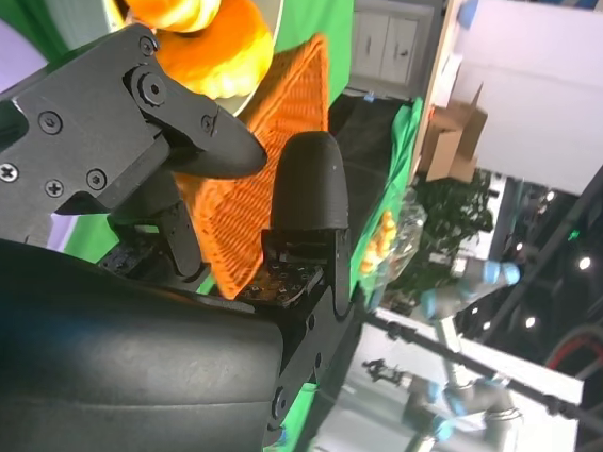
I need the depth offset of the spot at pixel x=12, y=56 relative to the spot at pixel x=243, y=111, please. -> -0.17 m
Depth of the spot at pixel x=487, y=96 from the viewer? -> 2.37 m
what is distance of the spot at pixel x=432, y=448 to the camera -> 1.33 m
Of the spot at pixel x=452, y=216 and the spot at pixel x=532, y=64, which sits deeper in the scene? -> the spot at pixel x=452, y=216
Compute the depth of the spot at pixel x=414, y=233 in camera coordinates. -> 1.17 m
